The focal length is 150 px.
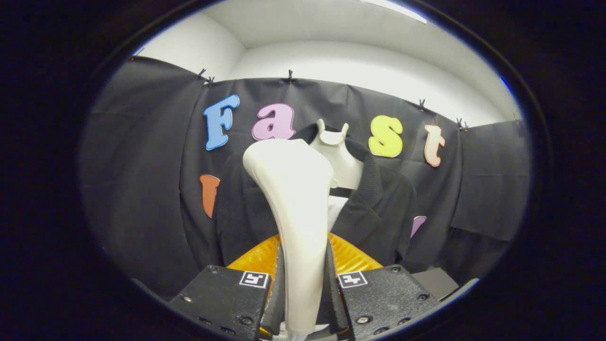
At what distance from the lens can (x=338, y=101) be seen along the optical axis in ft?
2.344

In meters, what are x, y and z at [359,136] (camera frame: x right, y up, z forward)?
(0.253, 0.202, 0.700)

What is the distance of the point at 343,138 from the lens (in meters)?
0.263

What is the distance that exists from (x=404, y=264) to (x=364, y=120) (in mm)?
1112

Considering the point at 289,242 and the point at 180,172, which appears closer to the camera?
the point at 289,242

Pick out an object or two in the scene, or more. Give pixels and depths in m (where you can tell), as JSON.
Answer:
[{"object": "white garment steamer", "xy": [296, 208], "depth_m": 0.112}, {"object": "dark jacket", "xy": [378, 208]}, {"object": "white wall", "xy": [355, 61]}, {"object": "white mannequin bust", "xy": [338, 156], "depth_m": 0.261}]

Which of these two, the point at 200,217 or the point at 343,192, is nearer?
the point at 343,192

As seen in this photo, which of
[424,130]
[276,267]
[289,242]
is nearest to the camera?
[276,267]

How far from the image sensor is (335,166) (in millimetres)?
260

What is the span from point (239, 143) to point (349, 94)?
666mm

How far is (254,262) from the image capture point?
82mm

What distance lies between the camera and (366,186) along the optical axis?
229 millimetres

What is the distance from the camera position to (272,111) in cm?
74.1

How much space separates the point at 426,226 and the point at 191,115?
1700 mm

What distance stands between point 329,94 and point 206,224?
111.4cm

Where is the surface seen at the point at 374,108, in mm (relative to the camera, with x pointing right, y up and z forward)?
(362, 395, 695)

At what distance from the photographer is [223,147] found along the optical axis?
731 mm

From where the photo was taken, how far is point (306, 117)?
28.71 inches
